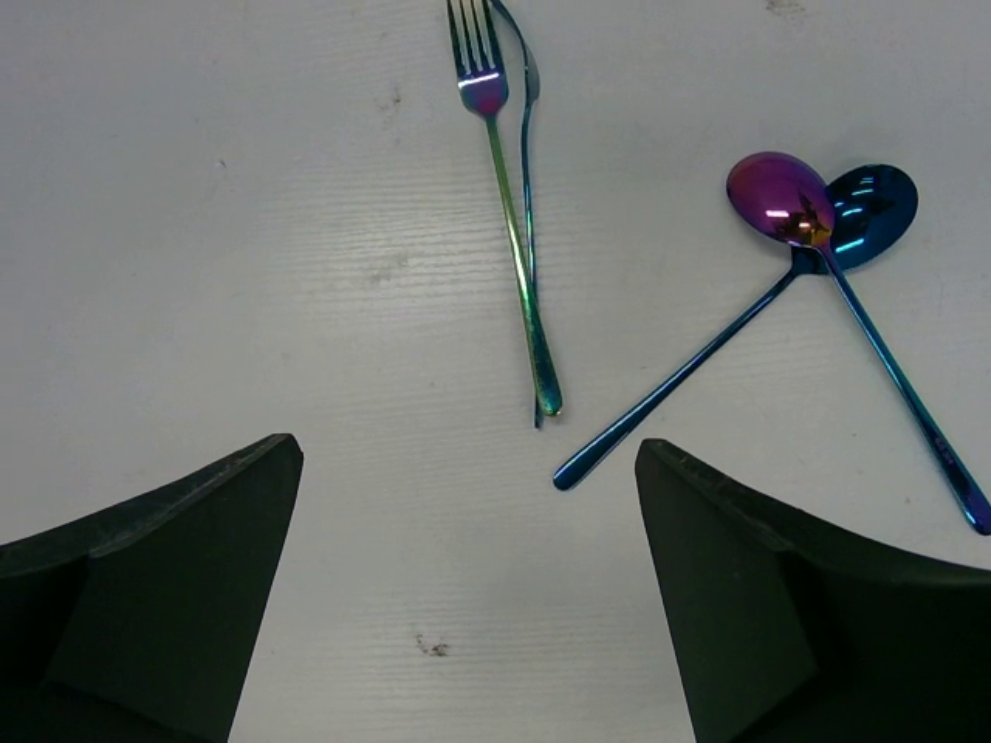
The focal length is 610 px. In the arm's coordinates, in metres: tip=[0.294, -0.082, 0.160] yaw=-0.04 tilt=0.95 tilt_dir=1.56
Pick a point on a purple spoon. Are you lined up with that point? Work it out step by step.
Purple spoon: at (782, 198)
Going straight down, the gripper lands at: (494, 435)
Error right in the picture ≈ 0.131 m
Error up in the picture ≈ 0.107 m
Picture right, in the arm's axes = (cos(yaw), sin(yaw)) = (cos(-0.04), sin(-0.04)) = (0.999, -0.040)
Picture up, in the arm's axes = (-sin(yaw), cos(yaw)) = (0.040, 0.999)
Move = error right × picture right + error up × picture up = 0.131 × (0.999, -0.040) + 0.107 × (0.040, 0.999) = (0.135, 0.102) m
Goal = tip + move = (0.294, -0.082) + (0.135, 0.102) = (0.429, 0.020) m
Distance to move = √(0.135² + 0.102²) = 0.169 m
Lined up (within 0.02 m)? 0.169 ≥ 0.02, so no
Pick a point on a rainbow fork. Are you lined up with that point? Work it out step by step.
Rainbow fork: at (511, 202)
Going straight down, the gripper lands at: (494, 435)
Error right in the picture ≈ 0.008 m
Error up in the picture ≈ 0.114 m
Picture right, in the arm's axes = (cos(yaw), sin(yaw)) = (cos(-0.04), sin(-0.04)) = (0.999, -0.040)
Picture up, in the arm's axes = (-sin(yaw), cos(yaw)) = (0.040, 0.999)
Move = error right × picture right + error up × picture up = 0.008 × (0.999, -0.040) + 0.114 × (0.040, 0.999) = (0.013, 0.114) m
Goal = tip + move = (0.294, -0.082) + (0.013, 0.114) = (0.307, 0.032) m
Distance to move = √(0.013² + 0.114²) = 0.115 m
Lined up (within 0.02 m)? 0.115 ≥ 0.02, so no
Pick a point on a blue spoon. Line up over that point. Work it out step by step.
Blue spoon: at (870, 198)
Going straight down, the gripper lands at: (494, 435)
Error right in the picture ≈ 0.165 m
Error up in the picture ≈ 0.104 m
Picture right, in the arm's axes = (cos(yaw), sin(yaw)) = (cos(-0.04), sin(-0.04)) = (0.999, -0.040)
Picture up, in the arm's axes = (-sin(yaw), cos(yaw)) = (0.040, 0.999)
Move = error right × picture right + error up × picture up = 0.165 × (0.999, -0.040) + 0.104 × (0.040, 0.999) = (0.169, 0.097) m
Goal = tip + move = (0.294, -0.082) + (0.169, 0.097) = (0.463, 0.015) m
Distance to move = √(0.169² + 0.097²) = 0.195 m
Lined up before moving (within 0.02 m)? 0.195 ≥ 0.02, so no
